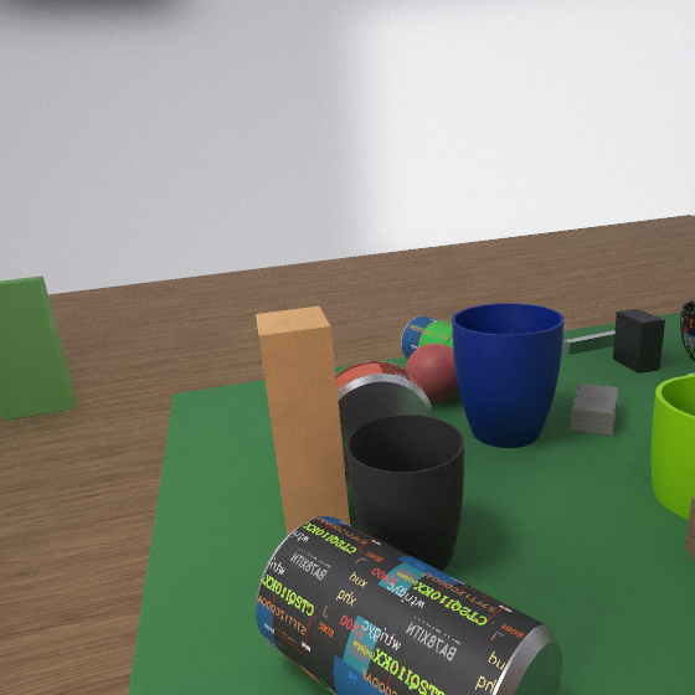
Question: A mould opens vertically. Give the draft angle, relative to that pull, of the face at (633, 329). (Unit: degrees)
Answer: 0

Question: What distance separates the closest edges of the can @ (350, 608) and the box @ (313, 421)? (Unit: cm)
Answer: 4.6

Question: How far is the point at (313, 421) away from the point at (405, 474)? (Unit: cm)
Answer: 6.8

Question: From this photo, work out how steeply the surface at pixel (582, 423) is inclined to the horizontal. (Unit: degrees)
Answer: 90

